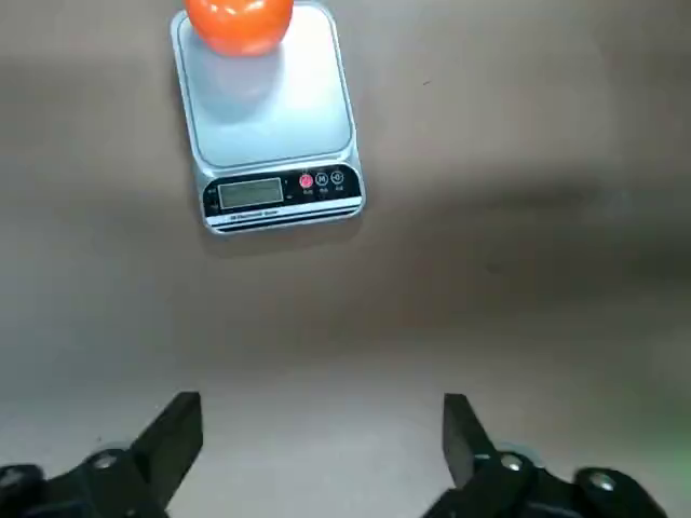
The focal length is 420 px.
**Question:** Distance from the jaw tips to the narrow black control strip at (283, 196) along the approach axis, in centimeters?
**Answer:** 23.3 centimeters.

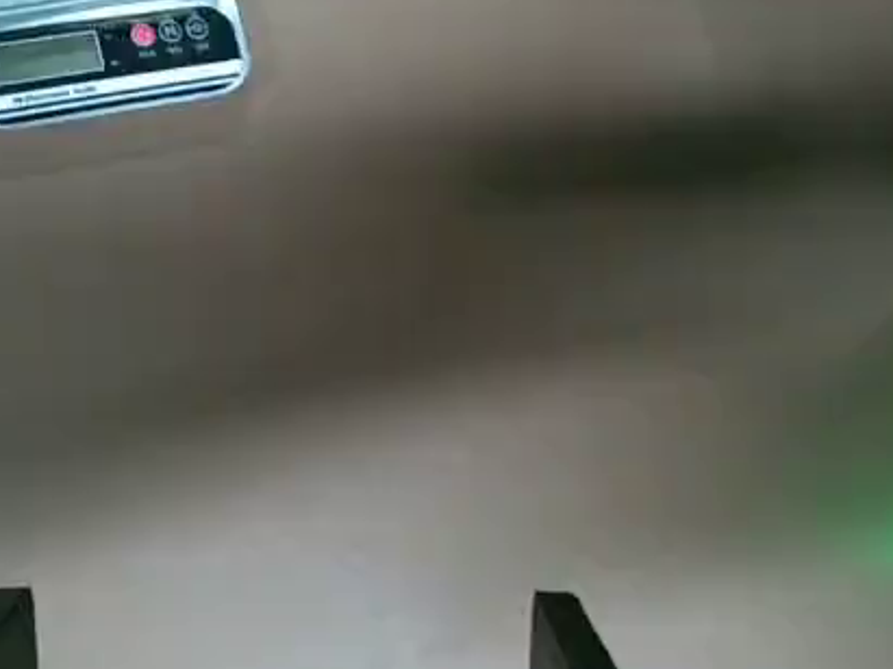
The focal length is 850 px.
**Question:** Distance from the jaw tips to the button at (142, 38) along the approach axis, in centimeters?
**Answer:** 30.6 centimeters.

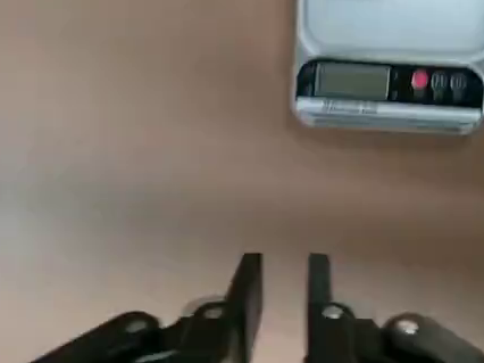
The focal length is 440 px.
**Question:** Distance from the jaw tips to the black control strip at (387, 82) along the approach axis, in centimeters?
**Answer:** 18.7 centimeters.

